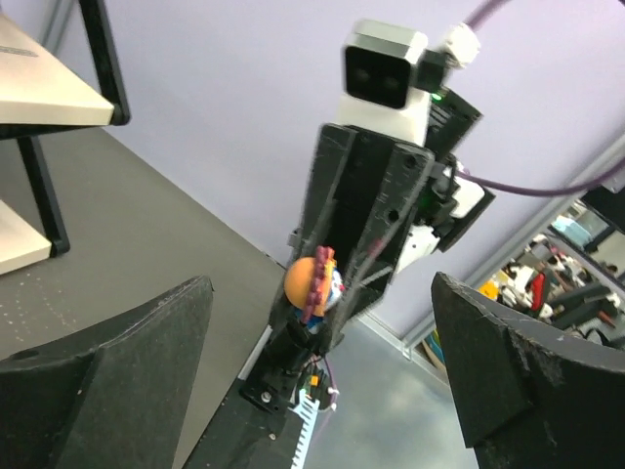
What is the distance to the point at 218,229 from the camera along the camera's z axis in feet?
2.550

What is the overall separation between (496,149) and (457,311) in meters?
0.670

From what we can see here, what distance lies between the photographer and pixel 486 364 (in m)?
0.100

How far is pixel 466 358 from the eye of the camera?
0.373 ft

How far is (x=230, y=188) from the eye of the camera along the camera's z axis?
825mm

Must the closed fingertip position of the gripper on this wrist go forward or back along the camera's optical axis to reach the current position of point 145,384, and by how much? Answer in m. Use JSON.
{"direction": "back", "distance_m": 0.053}

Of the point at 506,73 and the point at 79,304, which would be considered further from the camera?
the point at 506,73

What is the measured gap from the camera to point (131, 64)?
0.788m

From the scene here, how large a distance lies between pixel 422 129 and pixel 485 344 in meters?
0.169

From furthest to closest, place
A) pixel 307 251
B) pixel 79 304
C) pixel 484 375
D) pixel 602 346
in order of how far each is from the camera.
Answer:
1. pixel 79 304
2. pixel 307 251
3. pixel 484 375
4. pixel 602 346

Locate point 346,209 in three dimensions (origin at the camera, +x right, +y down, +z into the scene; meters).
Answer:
(0.017, -0.015, 0.230)

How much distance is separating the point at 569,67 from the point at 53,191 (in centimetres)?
81.0

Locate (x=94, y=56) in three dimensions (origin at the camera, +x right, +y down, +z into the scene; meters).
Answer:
(-0.235, -0.188, 0.397)

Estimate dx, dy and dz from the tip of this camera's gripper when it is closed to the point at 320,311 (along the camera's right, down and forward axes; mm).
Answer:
(1, 17, 35)

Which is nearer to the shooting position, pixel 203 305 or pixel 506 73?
pixel 203 305

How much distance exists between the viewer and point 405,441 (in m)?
0.637

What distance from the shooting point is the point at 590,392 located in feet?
0.201

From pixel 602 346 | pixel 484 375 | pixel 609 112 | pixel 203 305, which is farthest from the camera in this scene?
pixel 609 112

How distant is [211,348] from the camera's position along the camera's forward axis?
0.538 metres

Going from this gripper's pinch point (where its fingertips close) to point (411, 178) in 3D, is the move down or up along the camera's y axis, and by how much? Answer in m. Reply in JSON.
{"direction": "up", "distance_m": 0.050}

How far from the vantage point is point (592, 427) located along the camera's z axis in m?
0.061

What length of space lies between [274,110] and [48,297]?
19.94 inches

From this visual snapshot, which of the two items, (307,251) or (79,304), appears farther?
(79,304)

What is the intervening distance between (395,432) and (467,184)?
42.7cm

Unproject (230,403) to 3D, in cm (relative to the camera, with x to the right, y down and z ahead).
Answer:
(-11.1, 21.5, 48.6)

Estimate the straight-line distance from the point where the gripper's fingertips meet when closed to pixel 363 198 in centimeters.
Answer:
9.2

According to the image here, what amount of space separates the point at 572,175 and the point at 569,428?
0.765 metres
